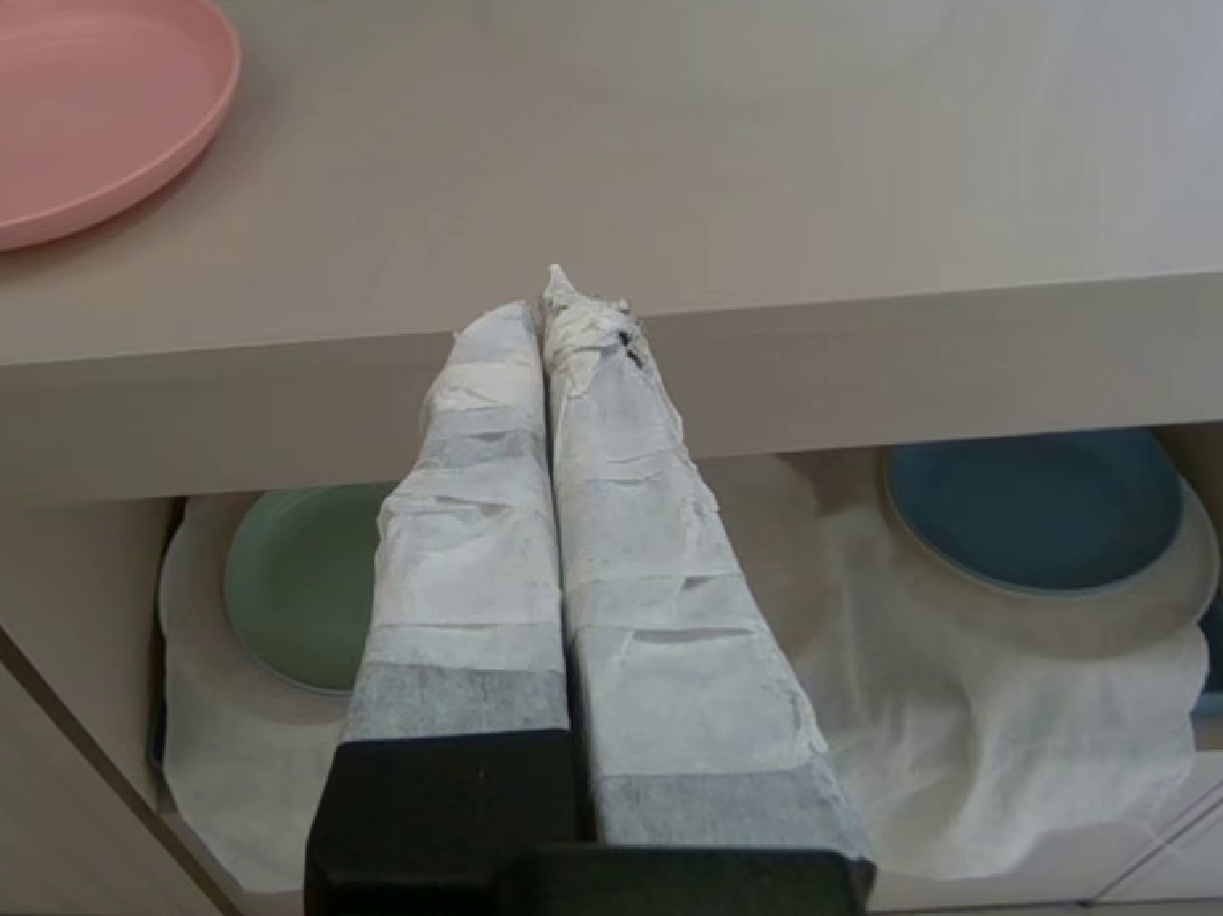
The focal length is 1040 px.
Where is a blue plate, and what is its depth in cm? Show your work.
Position in the image: (1048, 510)
Opposite edges: (908, 524), (1182, 506)
Size in the image = √((1182 − 908)² + (524 − 506)²) = 275 px
Real size ≈ 18.4 cm
Distance from the camera = focal length × real size / size in the image = 1040 × 18.4 / 275 = 69.6 cm
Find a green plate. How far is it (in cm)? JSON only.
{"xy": [298, 574], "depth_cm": 76.8}
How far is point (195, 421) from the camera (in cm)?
38.2
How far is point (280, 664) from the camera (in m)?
0.71
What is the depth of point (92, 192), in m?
0.39
